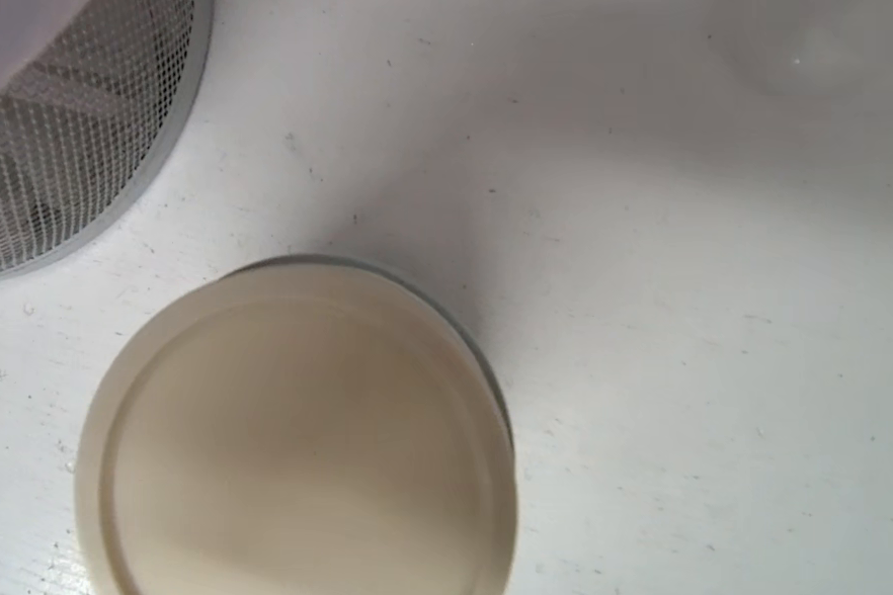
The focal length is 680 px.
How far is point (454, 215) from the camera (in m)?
0.23
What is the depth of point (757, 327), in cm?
21.9
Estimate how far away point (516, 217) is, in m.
0.22
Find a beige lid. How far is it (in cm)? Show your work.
Pixel: (295, 491)
Edges: (75, 509), (514, 483)
Apparent size = √((514 - 75)² + (509 - 483)²) = 440 px
Physical size ≈ 7.9 cm
Depth = focal length · physical size / apparent size = 680 · 7.9 / 440 = 12.2 cm
